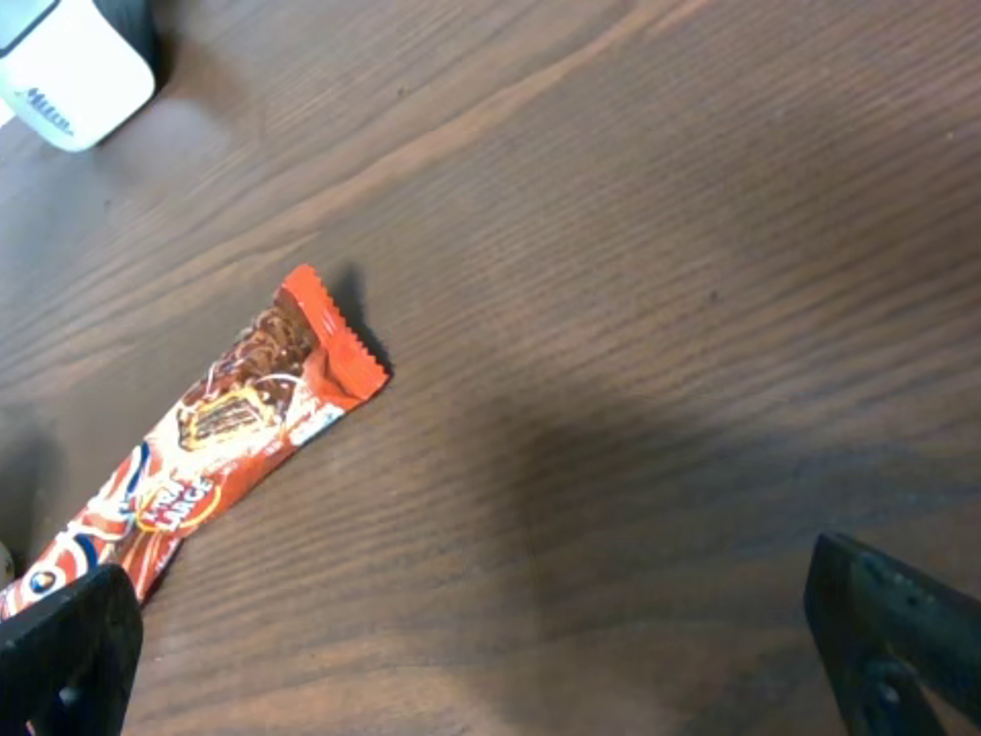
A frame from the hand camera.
Q: How much lateral travel brings the tool tip in line with the boxy white scanner? Answer in centimeters.
A: 22.2 left
Q: In the direction the gripper is pointing, how far off is the boxy white scanner? Answer in centimeters.
A: 34.6
Q: Relative to the claw's center line in the wrist camera, how far up or down is the boxy white scanner? Answer in centimeters.
A: 8.0 up
